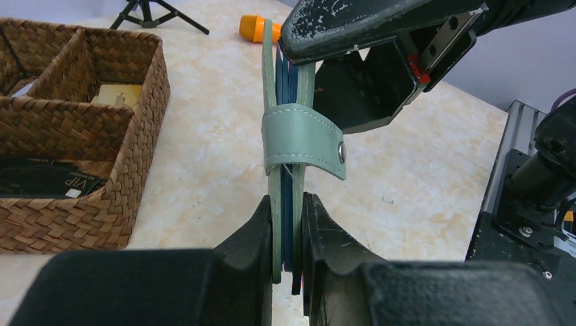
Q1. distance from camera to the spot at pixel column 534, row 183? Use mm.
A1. roughly 385 millimetres

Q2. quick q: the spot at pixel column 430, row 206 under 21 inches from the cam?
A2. yes

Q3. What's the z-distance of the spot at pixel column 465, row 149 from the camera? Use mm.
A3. roughly 477 millimetres

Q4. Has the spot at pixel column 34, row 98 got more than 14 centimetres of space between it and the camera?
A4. yes

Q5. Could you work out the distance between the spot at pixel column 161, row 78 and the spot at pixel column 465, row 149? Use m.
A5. roughly 0.468 metres

